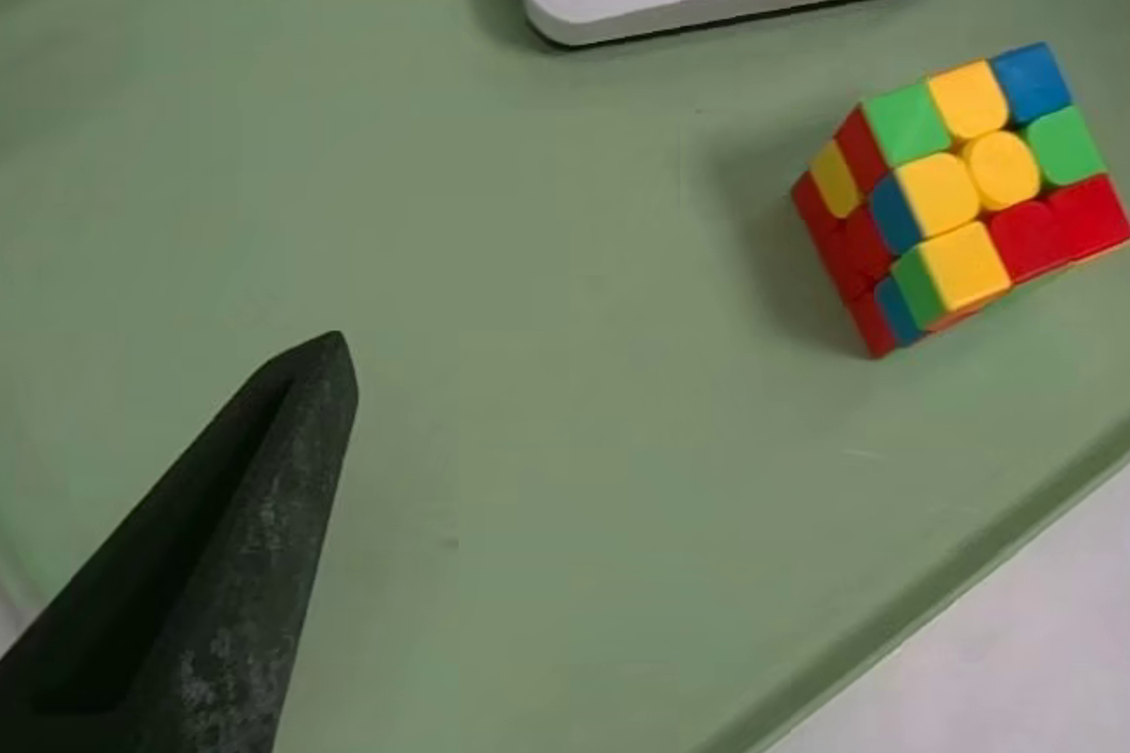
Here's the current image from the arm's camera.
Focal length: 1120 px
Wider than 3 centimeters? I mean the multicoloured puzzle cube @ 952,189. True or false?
true
